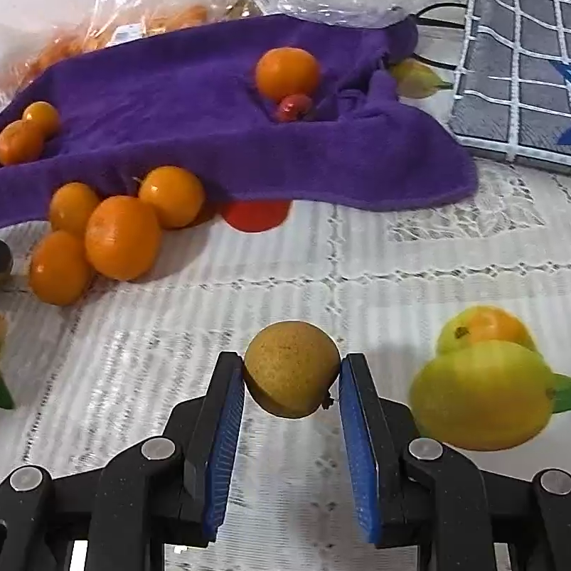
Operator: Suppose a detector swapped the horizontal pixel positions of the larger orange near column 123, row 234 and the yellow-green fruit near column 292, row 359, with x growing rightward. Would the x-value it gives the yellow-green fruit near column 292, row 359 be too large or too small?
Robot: Too small
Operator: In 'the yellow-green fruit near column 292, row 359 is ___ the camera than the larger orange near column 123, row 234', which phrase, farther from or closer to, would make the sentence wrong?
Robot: Farther from
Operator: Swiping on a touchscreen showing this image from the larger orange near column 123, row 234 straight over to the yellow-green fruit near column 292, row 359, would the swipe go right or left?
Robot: Right
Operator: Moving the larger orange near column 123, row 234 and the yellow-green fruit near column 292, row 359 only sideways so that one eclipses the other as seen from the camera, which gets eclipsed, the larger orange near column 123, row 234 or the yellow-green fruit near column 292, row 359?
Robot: The larger orange
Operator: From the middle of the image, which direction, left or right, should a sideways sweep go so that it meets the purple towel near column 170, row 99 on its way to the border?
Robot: Left
